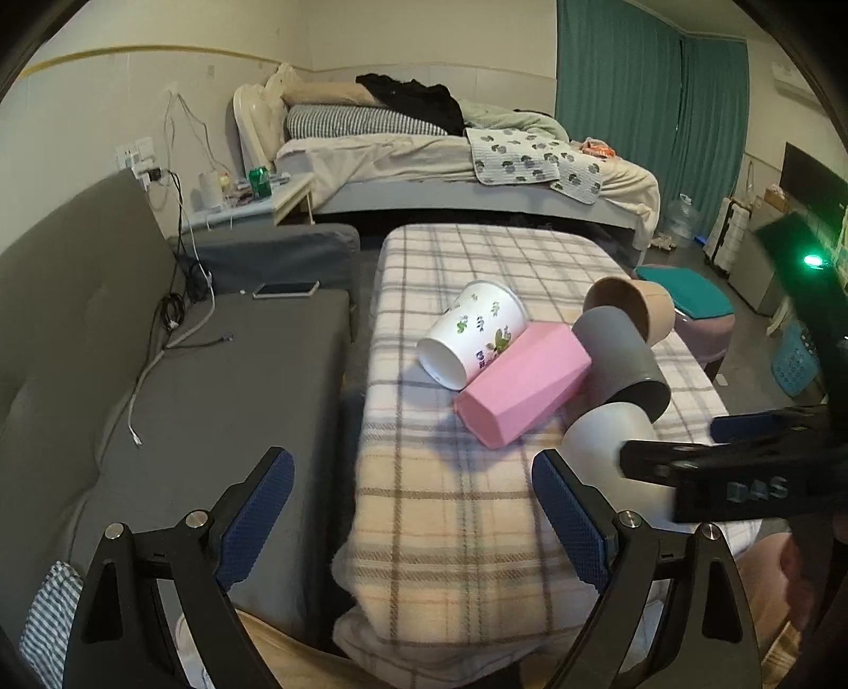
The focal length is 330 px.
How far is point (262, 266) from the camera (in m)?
0.748
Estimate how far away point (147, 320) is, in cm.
56.7
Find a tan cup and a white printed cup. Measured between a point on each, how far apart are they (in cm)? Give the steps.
Tan cup: at (643, 300), depth ≈ 23.9 cm
White printed cup: at (487, 317), depth ≈ 25.3 cm
Gap across the image ≈ 15.2 cm
Depth gap = 25.3 − 23.9 = 1.4 cm
Straight-line distance = √(gap across the image² + depth gap²) = √(15.2² + 1.4²) = 15.3 cm
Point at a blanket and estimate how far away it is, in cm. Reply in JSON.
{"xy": [460, 577], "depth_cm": 16.5}
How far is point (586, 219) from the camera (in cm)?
135.3
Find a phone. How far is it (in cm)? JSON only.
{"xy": [284, 290], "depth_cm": 75.6}
